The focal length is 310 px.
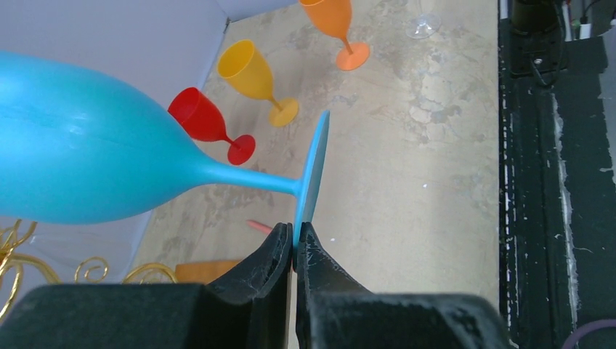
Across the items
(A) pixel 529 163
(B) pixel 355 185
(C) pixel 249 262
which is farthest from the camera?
(B) pixel 355 185

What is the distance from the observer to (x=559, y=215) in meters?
0.374

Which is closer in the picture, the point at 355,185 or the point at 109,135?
the point at 109,135

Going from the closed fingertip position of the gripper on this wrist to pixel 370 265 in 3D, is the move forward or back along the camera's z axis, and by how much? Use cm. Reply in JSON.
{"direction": "forward", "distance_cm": 31.0}

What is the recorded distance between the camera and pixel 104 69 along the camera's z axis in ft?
2.166

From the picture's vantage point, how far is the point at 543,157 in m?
0.411

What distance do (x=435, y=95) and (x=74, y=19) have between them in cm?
70.8

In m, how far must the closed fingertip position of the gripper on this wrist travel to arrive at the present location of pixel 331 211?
0.378

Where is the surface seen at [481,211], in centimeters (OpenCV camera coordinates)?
(23.0, 4.6, 42.2)

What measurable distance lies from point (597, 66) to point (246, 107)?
0.631 m

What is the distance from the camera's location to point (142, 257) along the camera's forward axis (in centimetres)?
68.0

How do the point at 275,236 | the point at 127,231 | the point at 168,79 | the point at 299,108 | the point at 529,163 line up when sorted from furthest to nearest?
the point at 168,79 > the point at 127,231 > the point at 299,108 > the point at 529,163 > the point at 275,236

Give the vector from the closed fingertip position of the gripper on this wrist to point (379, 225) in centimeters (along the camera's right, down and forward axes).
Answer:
(11.0, 4.8, 32.9)

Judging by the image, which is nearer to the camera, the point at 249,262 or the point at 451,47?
the point at 249,262

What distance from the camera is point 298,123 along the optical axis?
64.3 cm

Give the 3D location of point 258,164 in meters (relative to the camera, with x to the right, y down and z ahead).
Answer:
(-0.112, -0.026, 0.644)

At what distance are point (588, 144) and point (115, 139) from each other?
1.657ft

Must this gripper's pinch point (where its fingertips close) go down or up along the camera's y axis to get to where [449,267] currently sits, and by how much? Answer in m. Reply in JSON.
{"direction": "down", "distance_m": 0.094}

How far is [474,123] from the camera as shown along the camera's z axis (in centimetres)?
47.9

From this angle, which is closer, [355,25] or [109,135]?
[109,135]

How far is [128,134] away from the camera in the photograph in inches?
5.05

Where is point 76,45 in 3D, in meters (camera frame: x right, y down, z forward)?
(-0.469, -0.262, 0.614)

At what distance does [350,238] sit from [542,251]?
0.247 m

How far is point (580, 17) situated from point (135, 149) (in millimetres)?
626

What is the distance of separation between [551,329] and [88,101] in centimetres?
45.6

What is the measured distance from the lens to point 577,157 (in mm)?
390

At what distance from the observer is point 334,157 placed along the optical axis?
0.566m
